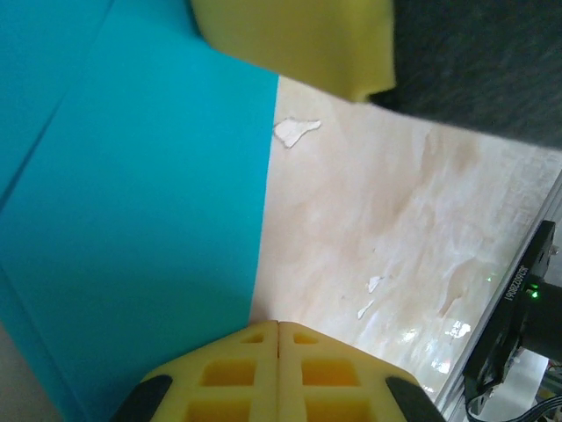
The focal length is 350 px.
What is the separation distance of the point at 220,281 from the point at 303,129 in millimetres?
42

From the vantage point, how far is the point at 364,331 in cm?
13.3

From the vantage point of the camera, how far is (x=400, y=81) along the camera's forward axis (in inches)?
1.55

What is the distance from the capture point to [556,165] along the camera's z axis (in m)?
0.327

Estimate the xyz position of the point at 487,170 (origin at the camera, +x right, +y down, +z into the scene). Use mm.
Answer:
(119, -25, 192)

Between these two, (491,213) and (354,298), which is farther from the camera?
(491,213)

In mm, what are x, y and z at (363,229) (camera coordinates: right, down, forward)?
(29, 5, 116)

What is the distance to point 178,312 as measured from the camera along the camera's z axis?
0.073 m

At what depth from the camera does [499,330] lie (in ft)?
0.912

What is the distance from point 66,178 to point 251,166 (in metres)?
0.037

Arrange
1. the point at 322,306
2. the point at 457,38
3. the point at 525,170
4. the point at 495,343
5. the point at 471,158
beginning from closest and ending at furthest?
the point at 457,38, the point at 322,306, the point at 471,158, the point at 525,170, the point at 495,343

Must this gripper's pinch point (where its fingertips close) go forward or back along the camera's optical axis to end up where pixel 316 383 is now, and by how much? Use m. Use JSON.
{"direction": "back", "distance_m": 0.020}

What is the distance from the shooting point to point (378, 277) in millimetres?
132

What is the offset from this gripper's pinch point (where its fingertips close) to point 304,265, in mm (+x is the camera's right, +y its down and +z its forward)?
(8, -20, 6)

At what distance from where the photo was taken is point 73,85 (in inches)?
2.02

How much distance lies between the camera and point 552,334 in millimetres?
277

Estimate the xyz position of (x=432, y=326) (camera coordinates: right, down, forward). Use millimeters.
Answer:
(86, 61, 187)

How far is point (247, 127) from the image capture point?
0.075m

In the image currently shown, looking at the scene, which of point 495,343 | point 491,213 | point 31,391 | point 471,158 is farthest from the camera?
point 495,343

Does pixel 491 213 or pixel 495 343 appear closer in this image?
pixel 491 213

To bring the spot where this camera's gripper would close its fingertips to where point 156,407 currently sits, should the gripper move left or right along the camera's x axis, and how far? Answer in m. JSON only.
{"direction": "left", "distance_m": 0.020}

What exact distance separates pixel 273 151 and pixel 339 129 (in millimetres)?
25

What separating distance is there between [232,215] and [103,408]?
0.045 meters

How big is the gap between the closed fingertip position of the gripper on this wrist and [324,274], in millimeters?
25

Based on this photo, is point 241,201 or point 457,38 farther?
point 241,201

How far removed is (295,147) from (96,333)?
59 mm
